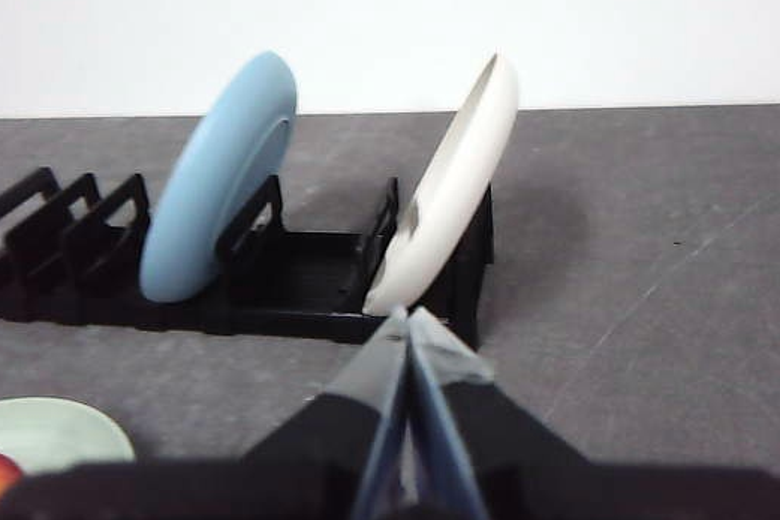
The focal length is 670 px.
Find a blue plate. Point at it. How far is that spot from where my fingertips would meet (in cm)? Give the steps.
Where the fingertips would meet: at (409, 330), depth ≈ 13.4 cm
Blue plate: at (237, 146), depth ≈ 40.5 cm
Ahead = object depth - fingertip depth = 40.5 - 13.4 = 27.1 cm
Right of the fingertips ≈ -10.4 cm
Down from the fingertips ≈ -5.8 cm
Straight-line distance = √(ahead² + right² + down²) = √(27.1² + (-10.4)² + (-5.8)²) = 29.6 cm
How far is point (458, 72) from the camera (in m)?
0.807
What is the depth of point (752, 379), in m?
0.405
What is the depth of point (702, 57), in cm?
75.9
